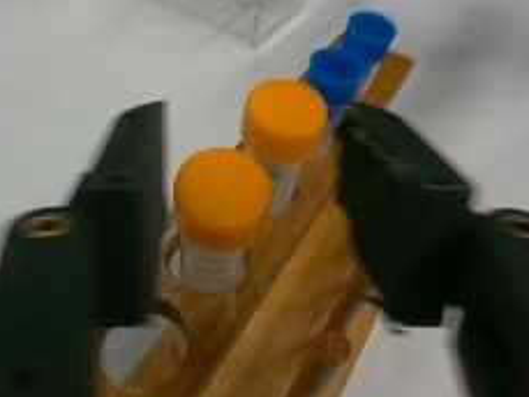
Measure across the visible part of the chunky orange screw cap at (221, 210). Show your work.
Actual span ≈ 2.2 cm
Endpoints: (221, 148), (221, 250)
Span in the image = 250 - 148 = 102 px
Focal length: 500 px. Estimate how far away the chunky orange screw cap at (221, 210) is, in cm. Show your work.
Depth = focal length × actual span / span in the image = 500 × 2.2 / 102 = 10.8 cm
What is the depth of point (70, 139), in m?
0.289
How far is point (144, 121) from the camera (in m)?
0.097
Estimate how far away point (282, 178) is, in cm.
13.4
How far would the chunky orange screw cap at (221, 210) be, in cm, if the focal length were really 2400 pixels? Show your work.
Depth = focal length × actual span / span in the image = 2400 × 2.2 / 102 = 51.8 cm
